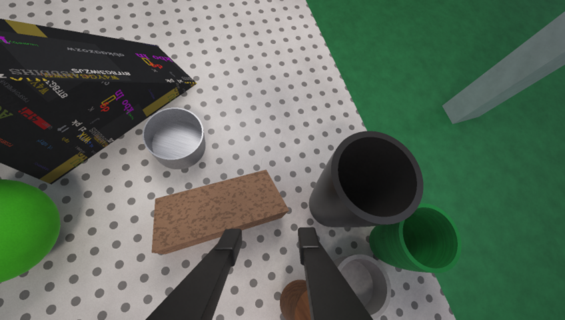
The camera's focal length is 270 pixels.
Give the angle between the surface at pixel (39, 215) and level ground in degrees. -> 74 degrees
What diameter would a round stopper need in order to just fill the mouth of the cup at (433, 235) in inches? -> 1.6 inches
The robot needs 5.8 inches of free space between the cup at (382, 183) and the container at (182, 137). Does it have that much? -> no
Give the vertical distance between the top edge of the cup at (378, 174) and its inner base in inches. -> 3.5 inches
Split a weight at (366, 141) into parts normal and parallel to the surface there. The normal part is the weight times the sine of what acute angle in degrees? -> 3 degrees
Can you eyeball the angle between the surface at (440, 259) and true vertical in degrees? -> 1 degree
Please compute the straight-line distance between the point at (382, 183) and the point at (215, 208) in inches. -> 5.1 inches
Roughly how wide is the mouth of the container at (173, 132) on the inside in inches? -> 1.8 inches
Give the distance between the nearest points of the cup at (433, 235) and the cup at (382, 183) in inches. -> 0.4 inches
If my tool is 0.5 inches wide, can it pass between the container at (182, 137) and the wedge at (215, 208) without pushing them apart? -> yes
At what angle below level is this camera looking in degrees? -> 67 degrees
